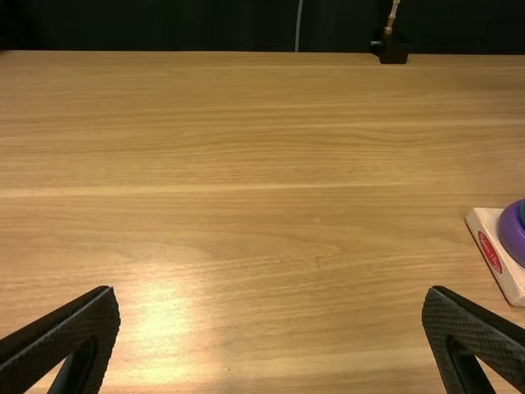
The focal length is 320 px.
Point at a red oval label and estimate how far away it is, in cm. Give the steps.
Pixel: (490, 254)
Endpoints: (479, 231), (500, 274)
Size in the image = √((500 − 479)² + (274 − 231)²) = 48 px
Real size ≈ 3.7 cm
Depth = focal length × real size / size in the image = 320 × 3.7 / 48 = 24.7 cm
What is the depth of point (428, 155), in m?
0.357
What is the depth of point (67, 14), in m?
0.524
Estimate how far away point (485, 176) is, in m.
0.334
